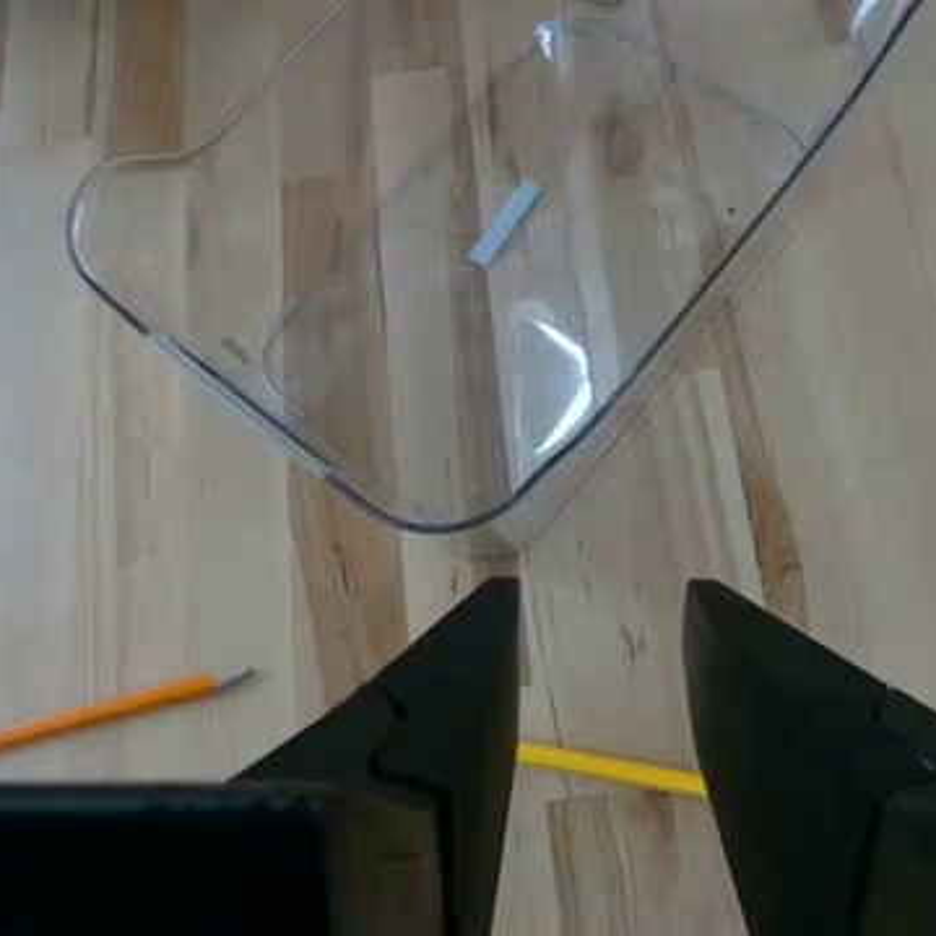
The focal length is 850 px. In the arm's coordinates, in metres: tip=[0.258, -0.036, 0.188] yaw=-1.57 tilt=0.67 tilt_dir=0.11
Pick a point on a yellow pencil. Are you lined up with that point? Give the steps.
Yellow pencil: at (612, 765)
Where the gripper would land if lowered vertically: (617, 704)
Gap right in the picture ≈ -0.002 m
Gap up in the picture ≈ -0.022 m
Picture right, in the arm's axes = (cos(yaw), sin(yaw)) = (cos(-1.57), sin(-1.57)) = (0.001, -1.000)
Picture up, in the arm's axes = (-sin(yaw), cos(yaw)) = (1.000, 0.001)
Move = gap right * picture right + gap up * picture up = -0.002 * (0.001, -1.000) + (-0.022) * (1.000, 0.001) = (-0.022, 0.002) m
New position = tip + move = (0.258, -0.036) + (-0.022, 0.002) = (0.236, -0.034) m
Distance to move = sqrt((-0.022)^2 + 0.002^2) = 0.022 m
Lined up (within 0.02 m)? 0.022 >= 0.02, so no
